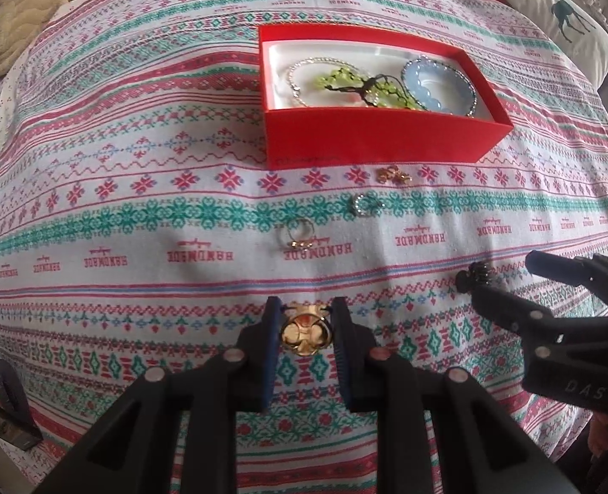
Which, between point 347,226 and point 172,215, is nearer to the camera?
point 172,215

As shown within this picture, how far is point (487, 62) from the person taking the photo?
0.768 feet

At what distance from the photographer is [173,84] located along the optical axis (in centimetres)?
16.4

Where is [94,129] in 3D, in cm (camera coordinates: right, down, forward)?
(-17.4, -9.5, 14.9)

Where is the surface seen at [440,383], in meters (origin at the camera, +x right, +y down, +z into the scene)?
(0.044, 0.044, 0.068)

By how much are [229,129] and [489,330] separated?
23.2cm

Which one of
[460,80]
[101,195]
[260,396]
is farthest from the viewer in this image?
[460,80]

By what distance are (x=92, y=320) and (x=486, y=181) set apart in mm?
314

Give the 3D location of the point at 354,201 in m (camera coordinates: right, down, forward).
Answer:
(0.032, -0.028, 0.162)

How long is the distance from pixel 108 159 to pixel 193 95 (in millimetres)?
81

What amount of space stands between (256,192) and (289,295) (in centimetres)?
6.8

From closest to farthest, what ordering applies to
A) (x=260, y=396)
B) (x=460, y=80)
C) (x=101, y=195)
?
(x=260, y=396), (x=101, y=195), (x=460, y=80)

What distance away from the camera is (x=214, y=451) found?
0.140ft

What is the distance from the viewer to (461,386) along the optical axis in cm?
6.1

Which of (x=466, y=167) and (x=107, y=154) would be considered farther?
(x=466, y=167)

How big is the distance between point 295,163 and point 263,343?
0.383 feet

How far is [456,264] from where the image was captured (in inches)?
6.31

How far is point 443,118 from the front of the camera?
4.95 inches

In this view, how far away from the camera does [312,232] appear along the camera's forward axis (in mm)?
157

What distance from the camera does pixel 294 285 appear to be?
145 millimetres

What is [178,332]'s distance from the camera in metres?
0.128

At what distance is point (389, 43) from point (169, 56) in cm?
19.5

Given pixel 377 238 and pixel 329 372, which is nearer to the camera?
pixel 329 372
